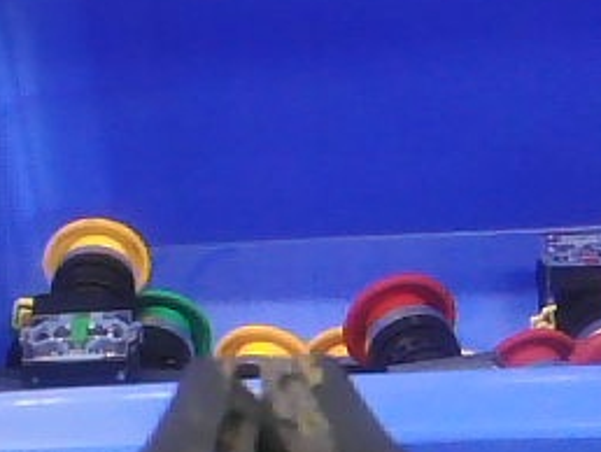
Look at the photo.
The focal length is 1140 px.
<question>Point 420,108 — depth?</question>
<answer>0.484 m</answer>
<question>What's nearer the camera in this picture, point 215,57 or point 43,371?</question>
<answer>point 43,371</answer>
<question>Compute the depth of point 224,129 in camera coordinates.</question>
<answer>0.484 m</answer>
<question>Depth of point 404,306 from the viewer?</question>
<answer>0.379 m</answer>
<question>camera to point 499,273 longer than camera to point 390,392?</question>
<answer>yes</answer>
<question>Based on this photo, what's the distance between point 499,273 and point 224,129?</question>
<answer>0.132 m</answer>
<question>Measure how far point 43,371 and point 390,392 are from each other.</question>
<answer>0.203 m</answer>
